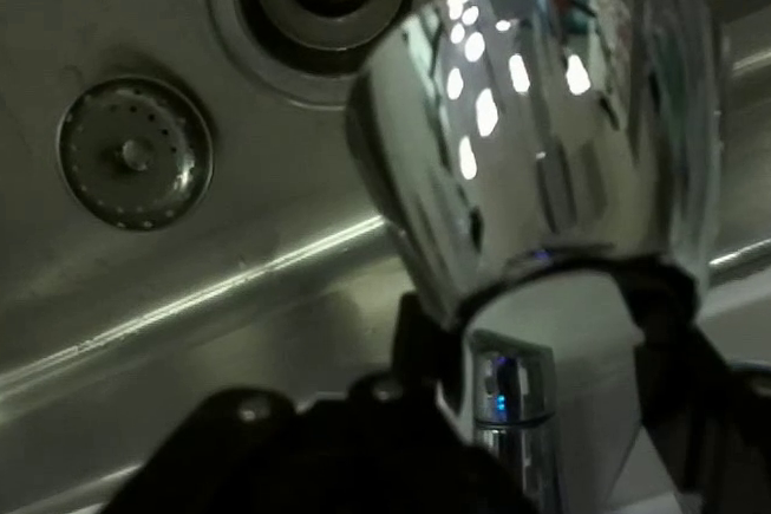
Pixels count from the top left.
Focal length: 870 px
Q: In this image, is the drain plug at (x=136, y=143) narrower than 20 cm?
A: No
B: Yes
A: B
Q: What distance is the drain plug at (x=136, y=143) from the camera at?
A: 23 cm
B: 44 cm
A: B
